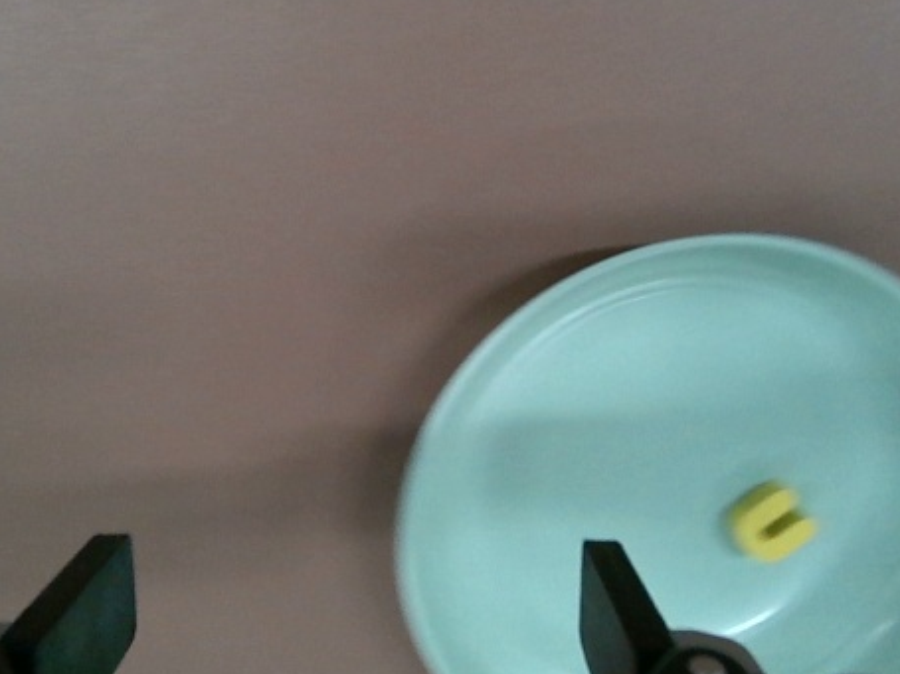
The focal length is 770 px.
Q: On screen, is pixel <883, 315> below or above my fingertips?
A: above
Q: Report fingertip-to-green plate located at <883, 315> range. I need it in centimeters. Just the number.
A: 18.4
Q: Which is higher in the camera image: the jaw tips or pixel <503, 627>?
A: the jaw tips
